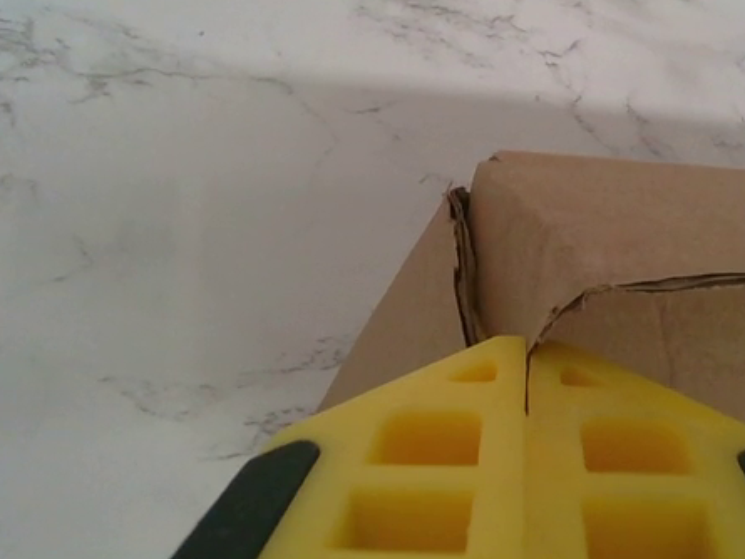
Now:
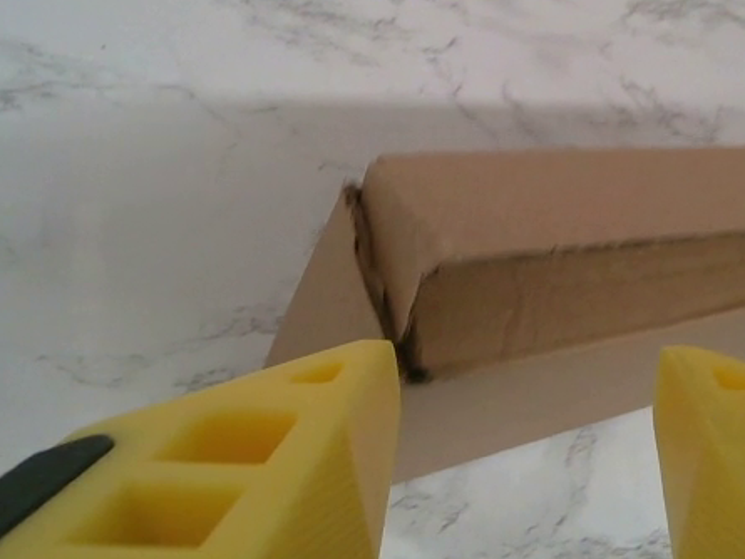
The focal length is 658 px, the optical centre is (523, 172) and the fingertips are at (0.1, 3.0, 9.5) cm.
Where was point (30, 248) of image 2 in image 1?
[107, 252]
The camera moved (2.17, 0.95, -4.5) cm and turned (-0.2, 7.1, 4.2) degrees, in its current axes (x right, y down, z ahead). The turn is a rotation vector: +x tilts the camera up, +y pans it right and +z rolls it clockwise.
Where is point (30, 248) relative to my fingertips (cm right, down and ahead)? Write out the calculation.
In image 1: (107, 252)
Lens distortion: small
Corrected for the turn = (107, 252) rotated by (0.2, -7.1, -4.2) degrees = (-9, 293)
Shift in y = 293 - 248 = 45 px
Pixels from centre = 293 - 172 = 121 px
Depth = (focal length · move down - pixels from centre · move ahead) / shift = (658 · 0.95 - 121 · (-4.5)) / 45 = (625.1 - (-544.5)) / 45 = 1169.6 / 45 = 26.0 cm
Right of the camera ≈ -19.7 cm
Down from the camera ≈ 3.0 cm
Offset = (right, down, depth) - fingertips = (-19.7, 3.0, 26.0) - (0.1, 3.0, 9.5) = (-19.8, 0.0, 16.5) cm
Would closing now pinch that exact spot? no
